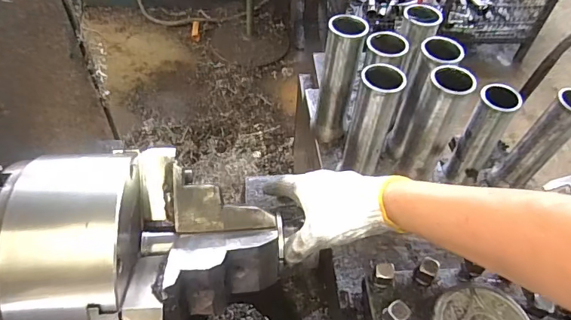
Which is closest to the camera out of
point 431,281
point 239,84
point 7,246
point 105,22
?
point 7,246

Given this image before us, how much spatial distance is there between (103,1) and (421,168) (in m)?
2.125

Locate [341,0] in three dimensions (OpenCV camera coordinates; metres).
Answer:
(0.244, -0.700, 1.931)

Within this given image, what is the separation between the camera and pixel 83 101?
2.644 feet

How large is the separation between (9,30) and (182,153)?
1.139m

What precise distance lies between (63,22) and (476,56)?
1869 mm

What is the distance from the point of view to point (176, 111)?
1918 millimetres

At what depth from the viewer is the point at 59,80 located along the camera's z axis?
0.707 meters

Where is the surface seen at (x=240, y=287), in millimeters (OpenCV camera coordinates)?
(-46, 132, 452)

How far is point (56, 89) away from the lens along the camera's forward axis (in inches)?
27.33

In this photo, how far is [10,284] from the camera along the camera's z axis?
1.215 feet

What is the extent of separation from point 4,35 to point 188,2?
1885mm

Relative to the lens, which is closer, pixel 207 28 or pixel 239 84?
pixel 239 84

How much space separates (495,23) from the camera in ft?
6.807

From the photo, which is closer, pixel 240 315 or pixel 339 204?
pixel 339 204

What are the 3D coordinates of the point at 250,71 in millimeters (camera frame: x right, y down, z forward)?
(-167, -415, 2072)

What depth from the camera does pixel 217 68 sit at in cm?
208.8

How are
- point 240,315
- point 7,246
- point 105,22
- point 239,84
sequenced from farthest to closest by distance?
point 105,22, point 239,84, point 240,315, point 7,246

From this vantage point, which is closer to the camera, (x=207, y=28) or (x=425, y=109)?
(x=425, y=109)

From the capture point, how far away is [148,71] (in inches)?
81.43

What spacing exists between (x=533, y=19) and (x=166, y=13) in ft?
5.853

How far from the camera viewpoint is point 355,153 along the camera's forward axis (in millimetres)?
572

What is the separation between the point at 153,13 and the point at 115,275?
84.99 inches
